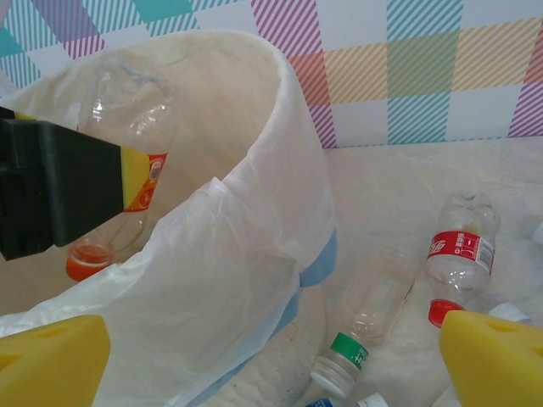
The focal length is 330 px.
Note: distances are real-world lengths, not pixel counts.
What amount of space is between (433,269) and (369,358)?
11.6 cm

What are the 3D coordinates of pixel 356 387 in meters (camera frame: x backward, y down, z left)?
(-0.332, 0.184, -0.090)

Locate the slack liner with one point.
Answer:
(212,280)

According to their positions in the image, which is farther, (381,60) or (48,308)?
(381,60)

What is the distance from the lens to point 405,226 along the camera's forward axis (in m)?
0.443

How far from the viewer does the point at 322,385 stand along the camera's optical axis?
1.023ft

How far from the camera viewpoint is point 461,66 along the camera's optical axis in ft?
1.484

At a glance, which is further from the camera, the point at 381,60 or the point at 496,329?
the point at 381,60

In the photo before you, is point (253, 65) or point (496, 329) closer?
point (496, 329)

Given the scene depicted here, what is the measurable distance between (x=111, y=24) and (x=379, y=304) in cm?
56.3

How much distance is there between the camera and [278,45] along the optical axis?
487mm

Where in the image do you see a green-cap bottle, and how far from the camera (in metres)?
[373,305], 0.375 metres

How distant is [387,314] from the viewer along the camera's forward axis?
1.208 ft

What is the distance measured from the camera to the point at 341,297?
1.293ft

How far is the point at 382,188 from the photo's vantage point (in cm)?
49.7

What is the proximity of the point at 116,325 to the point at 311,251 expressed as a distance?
0.107 m

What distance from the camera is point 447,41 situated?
434mm

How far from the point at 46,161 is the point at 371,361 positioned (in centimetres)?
33.9

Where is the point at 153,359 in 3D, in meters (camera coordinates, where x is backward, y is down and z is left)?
(-0.131, 0.061, 0.045)
